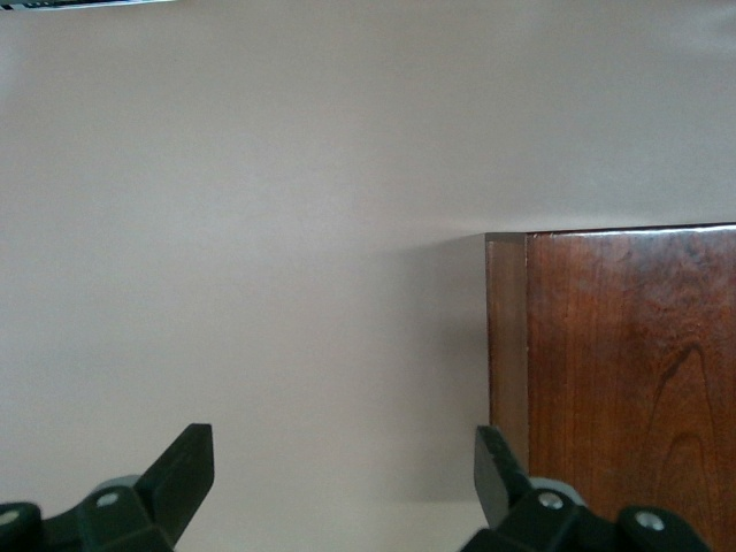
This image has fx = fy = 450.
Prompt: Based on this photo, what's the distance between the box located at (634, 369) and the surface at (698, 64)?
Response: approx. 44.7cm

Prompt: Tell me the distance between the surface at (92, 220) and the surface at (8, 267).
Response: approx. 15.7cm

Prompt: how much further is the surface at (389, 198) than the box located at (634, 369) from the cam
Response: approx. 20.5cm

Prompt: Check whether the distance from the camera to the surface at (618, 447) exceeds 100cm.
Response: no

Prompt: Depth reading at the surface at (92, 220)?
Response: approx. 66.5cm

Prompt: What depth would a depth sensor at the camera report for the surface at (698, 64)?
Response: approx. 59.1cm

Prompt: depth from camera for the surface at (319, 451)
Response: approx. 67.9cm

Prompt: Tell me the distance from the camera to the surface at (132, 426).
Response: approx. 69.5cm

